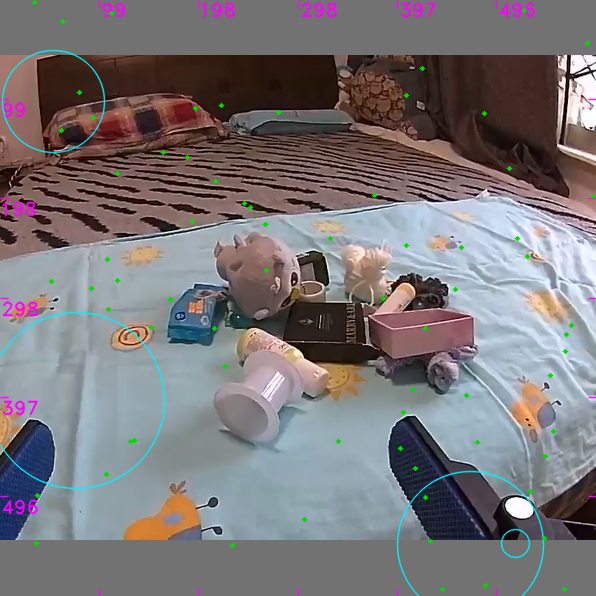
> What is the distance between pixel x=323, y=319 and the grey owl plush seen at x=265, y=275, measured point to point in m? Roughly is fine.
Around 0.07 metres.
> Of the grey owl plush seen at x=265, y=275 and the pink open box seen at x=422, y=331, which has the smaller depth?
The closer one is the pink open box.
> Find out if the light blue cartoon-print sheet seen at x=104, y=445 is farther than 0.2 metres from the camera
Yes
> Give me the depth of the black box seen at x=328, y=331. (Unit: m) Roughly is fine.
0.37 metres from the camera.
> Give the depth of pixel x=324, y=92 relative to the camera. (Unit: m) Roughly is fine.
1.98 metres or so.
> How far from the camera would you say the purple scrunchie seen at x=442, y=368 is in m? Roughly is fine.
0.31 metres from the camera.
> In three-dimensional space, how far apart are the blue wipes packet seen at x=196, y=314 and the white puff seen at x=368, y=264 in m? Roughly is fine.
About 0.18 metres, straight-line.
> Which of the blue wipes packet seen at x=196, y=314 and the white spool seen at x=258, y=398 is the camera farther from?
The blue wipes packet sits farther back.
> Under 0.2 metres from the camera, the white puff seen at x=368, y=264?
No
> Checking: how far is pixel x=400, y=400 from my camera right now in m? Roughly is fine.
Roughly 0.31 metres from the viewpoint.
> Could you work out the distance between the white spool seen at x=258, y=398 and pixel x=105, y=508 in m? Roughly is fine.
approx 0.12 metres
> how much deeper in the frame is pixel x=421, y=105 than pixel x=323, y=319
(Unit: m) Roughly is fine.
1.29 metres more distance.
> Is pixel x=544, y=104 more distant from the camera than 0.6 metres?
Yes
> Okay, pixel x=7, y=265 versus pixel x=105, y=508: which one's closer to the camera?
Pixel x=105, y=508.
